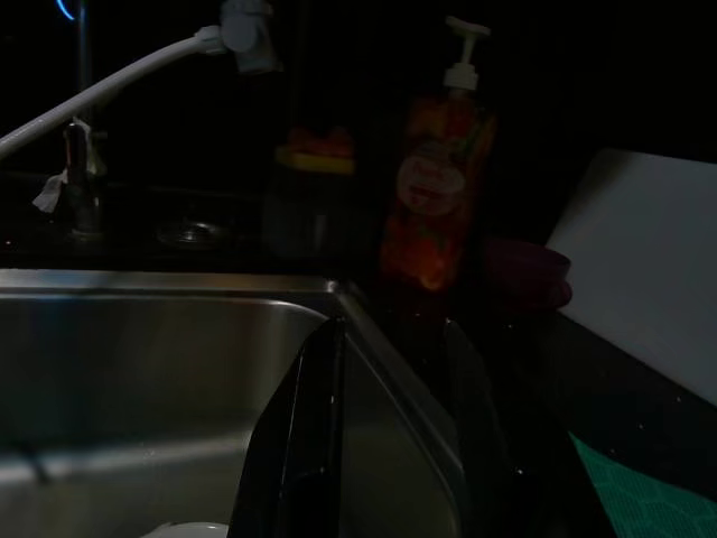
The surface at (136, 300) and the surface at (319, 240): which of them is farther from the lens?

The surface at (319, 240) lies farther out.

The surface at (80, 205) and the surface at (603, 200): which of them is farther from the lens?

The surface at (603, 200) lies farther out.

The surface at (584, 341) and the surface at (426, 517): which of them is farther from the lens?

The surface at (584, 341) lies farther out.

